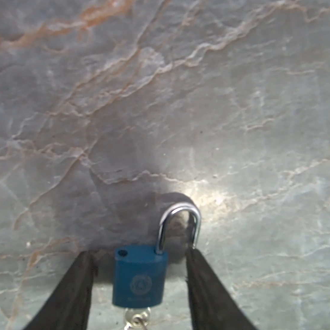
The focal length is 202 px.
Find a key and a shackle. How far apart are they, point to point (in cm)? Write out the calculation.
Key: at (135, 318), depth ≈ 10.9 cm
Shackle: at (180, 217), depth ≈ 9.8 cm
Gap in the image plane ≈ 5.9 cm
Depth gap = 10.9 − 9.8 = 1.1 cm
Total distance = √(gap in the image plane² + depth gap²) = √(5.9² + 1.1²) = 6.0 cm
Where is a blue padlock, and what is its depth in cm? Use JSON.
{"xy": [138, 279], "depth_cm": 9.3}
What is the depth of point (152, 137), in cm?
8.8
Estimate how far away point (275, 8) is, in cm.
8.1
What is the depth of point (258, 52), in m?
0.08
